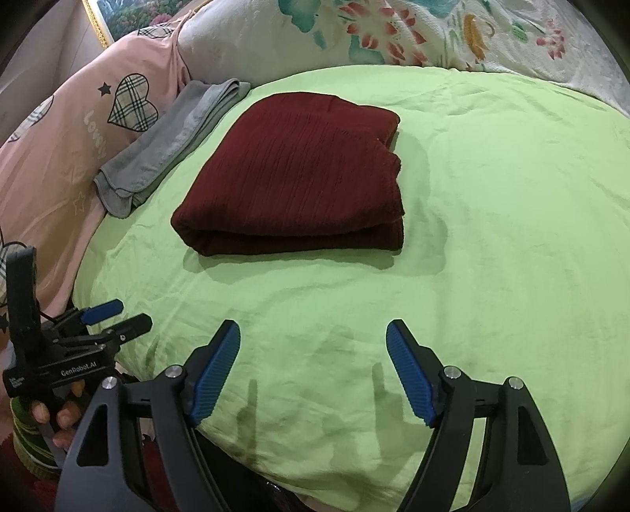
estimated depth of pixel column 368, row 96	15.0 inches.
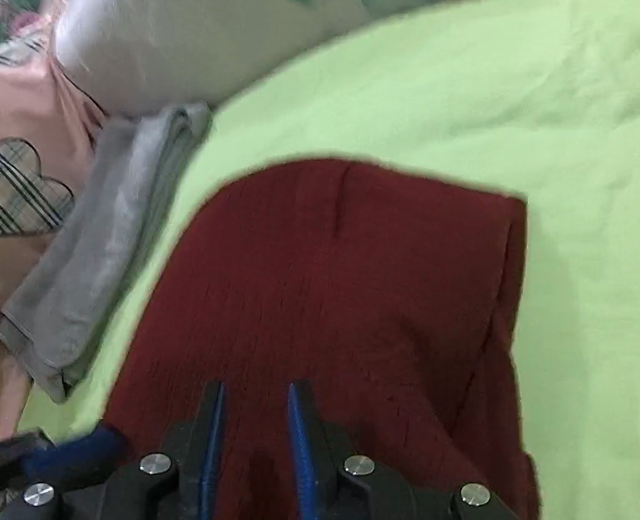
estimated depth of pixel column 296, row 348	7.1 inches.
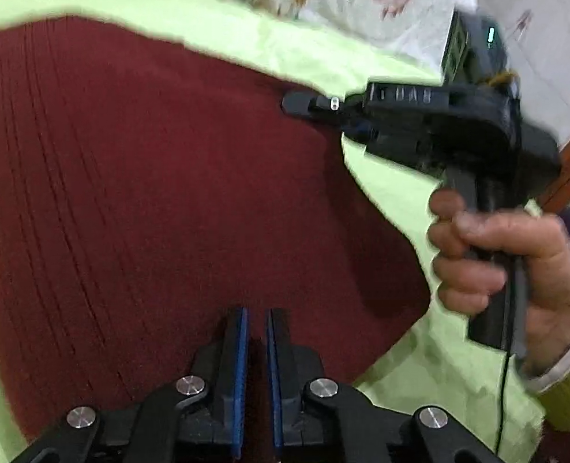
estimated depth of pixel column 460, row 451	2.2 inches.
